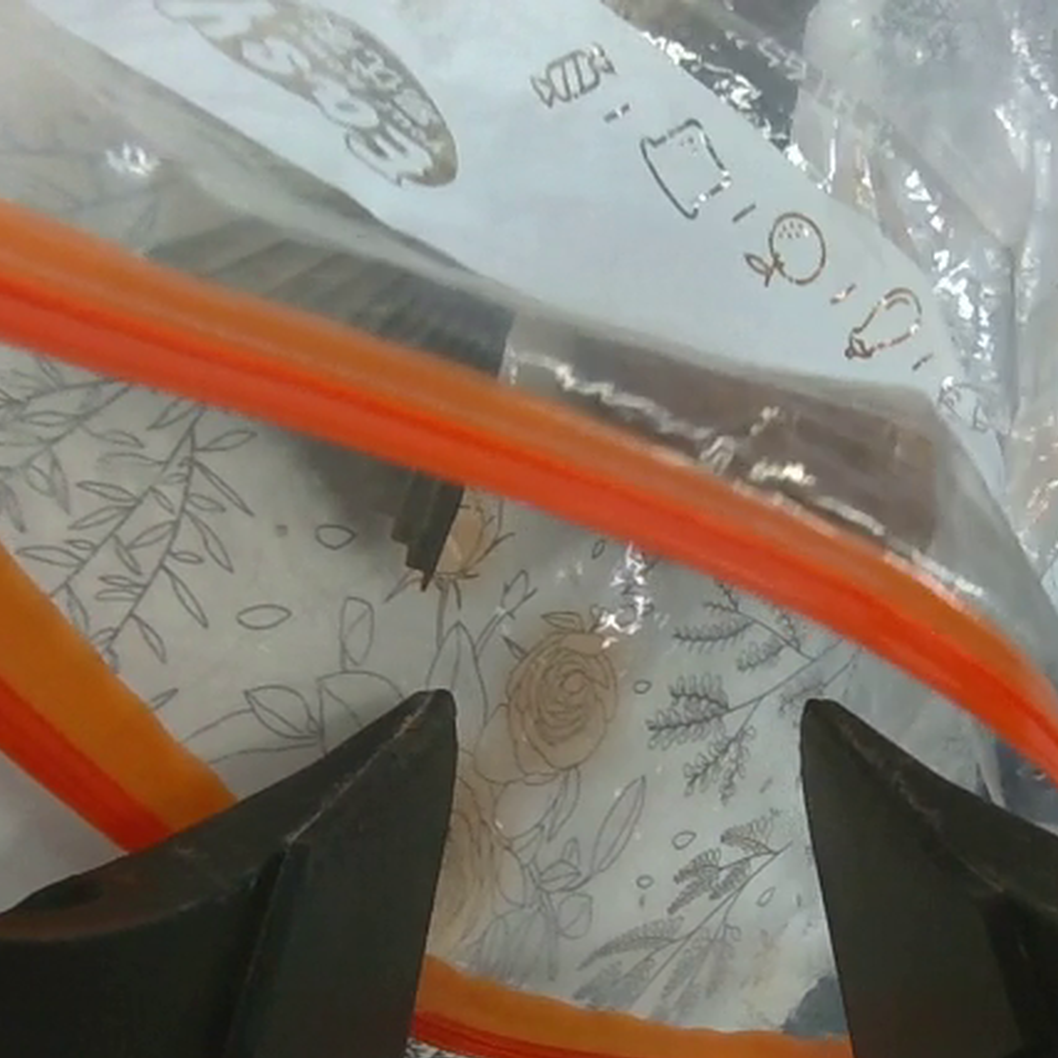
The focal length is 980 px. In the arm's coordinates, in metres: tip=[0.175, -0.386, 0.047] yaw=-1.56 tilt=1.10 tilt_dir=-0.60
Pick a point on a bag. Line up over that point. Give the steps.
Bag: pixel (276, 439)
Where the gripper would land: (511, 702)
Error right in the image ≈ -0.043 m
Error up in the image ≈ 0.040 m
Image right, in the arm's axes = (cos(yaw), sin(yaw)) = (cos(-1.56), sin(-1.56)) = (0.011, -1.000)
Image up, in the arm's axes = (-sin(yaw), cos(yaw)) = (1.000, 0.011)
Move = error right × image right + error up × image up = -0.043 × (0.011, -1.000) + 0.040 × (1.000, 0.011) = (0.040, 0.043) m
New position = tip + move = (0.175, -0.386) + (0.040, 0.043) = (0.215, -0.343) m
Length of the move = √(0.040² + 0.043²) = 0.059 m
Lined up already (within 0.02 m)? 0.059 ≥ 0.02, so no
